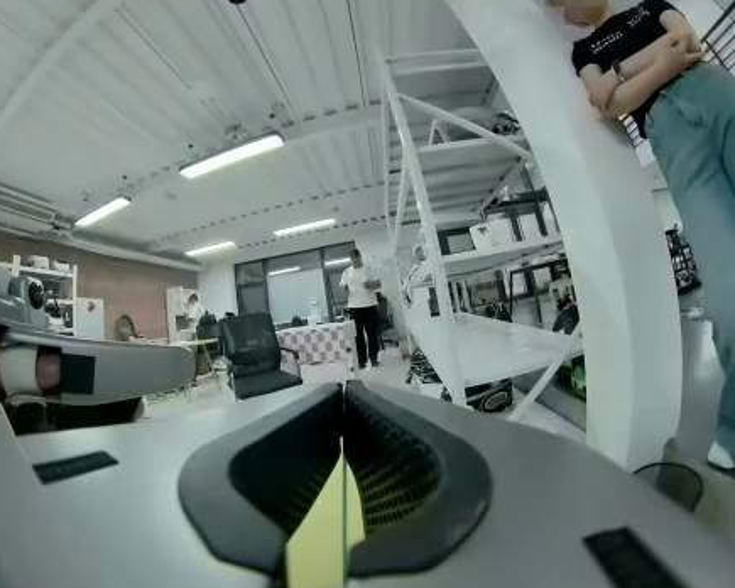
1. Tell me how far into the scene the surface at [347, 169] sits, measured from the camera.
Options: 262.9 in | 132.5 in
132.5 in
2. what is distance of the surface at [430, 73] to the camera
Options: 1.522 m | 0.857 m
0.857 m
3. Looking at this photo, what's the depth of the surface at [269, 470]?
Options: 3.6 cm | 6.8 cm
6.8 cm
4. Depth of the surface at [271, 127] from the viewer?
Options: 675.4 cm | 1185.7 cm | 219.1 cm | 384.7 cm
219.1 cm
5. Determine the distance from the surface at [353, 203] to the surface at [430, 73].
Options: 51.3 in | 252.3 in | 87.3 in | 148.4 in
148.4 in
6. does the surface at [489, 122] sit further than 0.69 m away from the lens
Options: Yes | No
Yes
